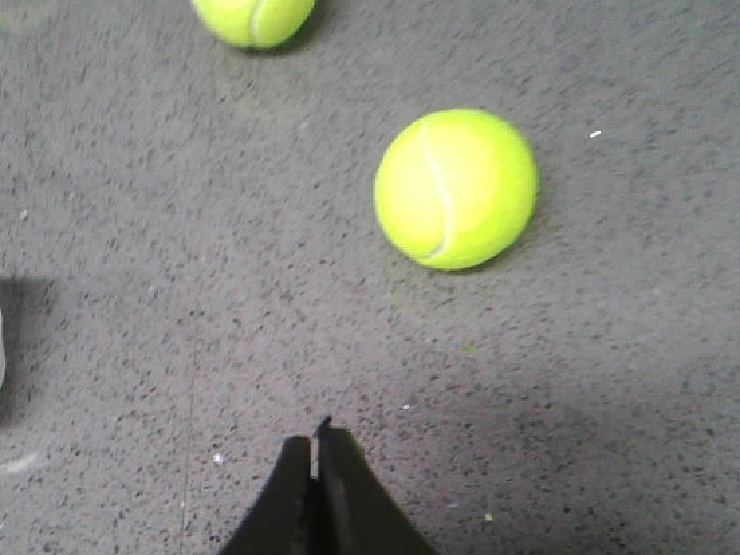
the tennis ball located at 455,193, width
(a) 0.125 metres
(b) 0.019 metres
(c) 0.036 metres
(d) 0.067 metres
(d)
